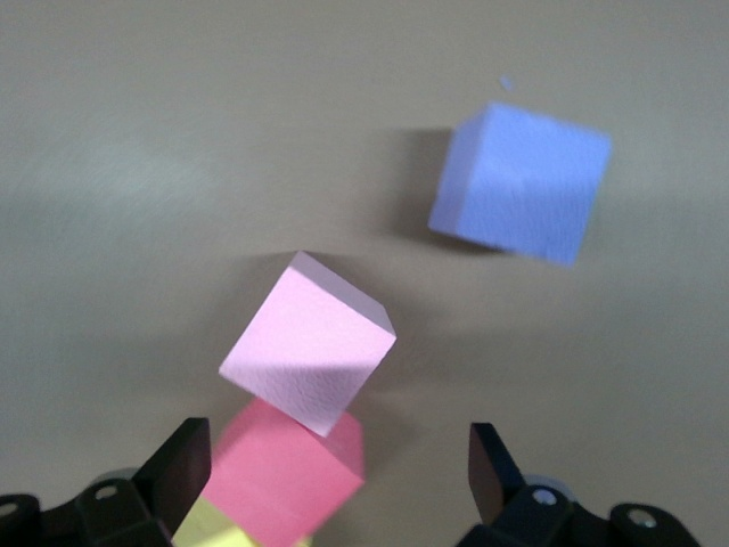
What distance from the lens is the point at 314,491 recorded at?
21.6 cm

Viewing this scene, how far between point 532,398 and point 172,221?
24.1 centimetres

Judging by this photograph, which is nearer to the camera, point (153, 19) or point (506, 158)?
point (506, 158)

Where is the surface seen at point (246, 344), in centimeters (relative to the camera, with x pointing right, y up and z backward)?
(-5.5, -3.0, -20.1)

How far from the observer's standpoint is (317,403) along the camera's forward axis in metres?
0.207

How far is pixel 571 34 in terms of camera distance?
24.2 cm

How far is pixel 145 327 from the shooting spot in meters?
0.258

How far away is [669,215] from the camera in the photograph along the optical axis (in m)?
0.262

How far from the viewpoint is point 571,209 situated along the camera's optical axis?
0.649ft

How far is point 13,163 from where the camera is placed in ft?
0.788

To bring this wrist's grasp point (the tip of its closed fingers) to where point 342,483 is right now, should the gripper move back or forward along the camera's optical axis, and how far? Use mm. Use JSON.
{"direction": "forward", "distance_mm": 52}

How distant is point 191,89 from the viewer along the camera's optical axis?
0.782 ft

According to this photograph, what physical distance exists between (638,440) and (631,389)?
0.037 m

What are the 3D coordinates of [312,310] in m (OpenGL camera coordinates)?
(-0.025, -0.015, -0.200)

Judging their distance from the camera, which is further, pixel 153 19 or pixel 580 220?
pixel 153 19

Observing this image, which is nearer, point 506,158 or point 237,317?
point 506,158

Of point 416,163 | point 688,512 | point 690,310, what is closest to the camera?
point 416,163

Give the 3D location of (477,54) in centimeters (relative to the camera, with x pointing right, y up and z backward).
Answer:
(6.1, 12.4, -24.2)

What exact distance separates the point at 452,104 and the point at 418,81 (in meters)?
0.023

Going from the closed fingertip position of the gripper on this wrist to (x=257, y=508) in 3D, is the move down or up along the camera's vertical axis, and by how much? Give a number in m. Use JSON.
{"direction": "down", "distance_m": 0.051}

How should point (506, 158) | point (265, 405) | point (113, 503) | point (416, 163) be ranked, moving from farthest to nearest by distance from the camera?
point (416, 163)
point (265, 405)
point (506, 158)
point (113, 503)

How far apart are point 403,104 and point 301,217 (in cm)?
8.5

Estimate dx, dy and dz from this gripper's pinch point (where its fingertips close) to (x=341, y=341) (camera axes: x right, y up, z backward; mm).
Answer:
(-2, 33, -39)

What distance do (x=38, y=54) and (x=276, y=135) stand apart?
0.130 m

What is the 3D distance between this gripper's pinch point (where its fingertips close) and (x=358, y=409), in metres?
0.110

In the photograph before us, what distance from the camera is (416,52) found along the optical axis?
0.240 metres

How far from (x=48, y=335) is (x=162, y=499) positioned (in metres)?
0.194
